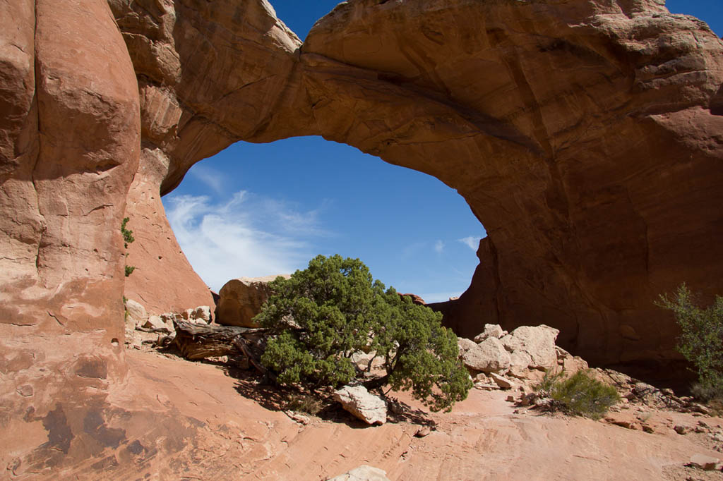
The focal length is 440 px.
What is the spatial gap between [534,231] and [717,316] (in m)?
6.16

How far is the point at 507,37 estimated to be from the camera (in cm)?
1357

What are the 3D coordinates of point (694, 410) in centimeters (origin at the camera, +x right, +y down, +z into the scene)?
(733, 374, 977)

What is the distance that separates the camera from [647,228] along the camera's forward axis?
1293cm

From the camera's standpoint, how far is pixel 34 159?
16.4 feet

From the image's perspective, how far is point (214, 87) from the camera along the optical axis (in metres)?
17.0

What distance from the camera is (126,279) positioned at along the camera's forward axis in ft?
42.7

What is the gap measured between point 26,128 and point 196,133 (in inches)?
527

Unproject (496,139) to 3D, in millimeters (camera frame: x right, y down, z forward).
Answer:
(4697, -3519, 15422)

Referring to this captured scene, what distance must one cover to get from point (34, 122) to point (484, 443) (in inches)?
297

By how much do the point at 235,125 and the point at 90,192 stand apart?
13.8 metres

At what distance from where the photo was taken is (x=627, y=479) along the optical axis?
5.92 metres

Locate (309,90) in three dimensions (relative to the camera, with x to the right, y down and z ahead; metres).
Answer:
(-2.02, -5.84, 17.28)

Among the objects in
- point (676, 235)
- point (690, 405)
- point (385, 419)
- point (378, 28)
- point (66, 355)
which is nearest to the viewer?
point (66, 355)

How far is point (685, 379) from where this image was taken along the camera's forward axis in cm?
1208

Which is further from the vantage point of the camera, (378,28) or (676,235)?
(378,28)

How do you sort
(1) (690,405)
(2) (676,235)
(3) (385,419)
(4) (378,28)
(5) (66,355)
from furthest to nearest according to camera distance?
(4) (378,28)
(2) (676,235)
(1) (690,405)
(3) (385,419)
(5) (66,355)

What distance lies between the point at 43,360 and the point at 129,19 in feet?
45.2

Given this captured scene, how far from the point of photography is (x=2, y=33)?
178 inches

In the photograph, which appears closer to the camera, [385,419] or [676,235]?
[385,419]

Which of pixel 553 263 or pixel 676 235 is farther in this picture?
pixel 553 263

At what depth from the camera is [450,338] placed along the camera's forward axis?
28.5 ft

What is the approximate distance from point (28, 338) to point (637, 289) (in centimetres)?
1456
